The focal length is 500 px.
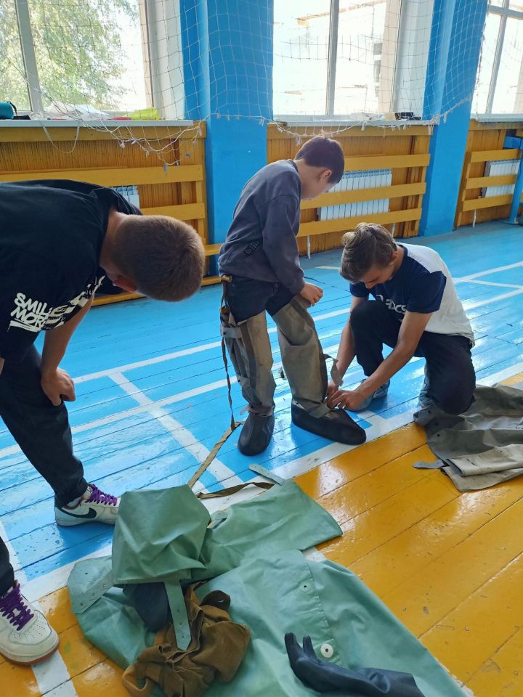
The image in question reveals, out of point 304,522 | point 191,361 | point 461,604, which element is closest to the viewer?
point 461,604

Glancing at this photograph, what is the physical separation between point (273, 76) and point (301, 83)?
0.59m

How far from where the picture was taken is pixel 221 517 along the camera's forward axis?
174 cm

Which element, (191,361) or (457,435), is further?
(191,361)

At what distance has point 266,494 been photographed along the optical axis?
6.15 ft

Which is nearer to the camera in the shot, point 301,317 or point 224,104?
point 301,317

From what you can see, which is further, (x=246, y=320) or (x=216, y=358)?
(x=216, y=358)

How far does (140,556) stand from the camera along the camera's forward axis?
4.59 feet

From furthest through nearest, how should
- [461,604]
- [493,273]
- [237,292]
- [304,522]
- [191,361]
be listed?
[493,273] → [191,361] → [237,292] → [304,522] → [461,604]

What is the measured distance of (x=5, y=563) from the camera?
52.4 inches

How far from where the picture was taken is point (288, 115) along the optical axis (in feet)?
16.3

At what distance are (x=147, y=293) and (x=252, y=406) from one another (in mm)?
1162

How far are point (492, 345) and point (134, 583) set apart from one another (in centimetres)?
268

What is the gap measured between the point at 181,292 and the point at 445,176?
5976mm

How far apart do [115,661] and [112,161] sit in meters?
3.50

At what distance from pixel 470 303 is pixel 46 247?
3.62m

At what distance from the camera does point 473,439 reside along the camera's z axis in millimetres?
2158

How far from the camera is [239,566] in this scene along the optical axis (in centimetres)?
155

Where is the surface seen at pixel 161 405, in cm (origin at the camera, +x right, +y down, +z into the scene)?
(-51, 29, 256)

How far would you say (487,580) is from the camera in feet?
5.05

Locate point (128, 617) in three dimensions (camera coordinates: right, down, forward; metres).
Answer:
(-0.38, 0.76, 1.41)

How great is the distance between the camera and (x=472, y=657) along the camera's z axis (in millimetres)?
1312

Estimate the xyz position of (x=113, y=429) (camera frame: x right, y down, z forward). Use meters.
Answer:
(-0.69, 0.38, 2.34)
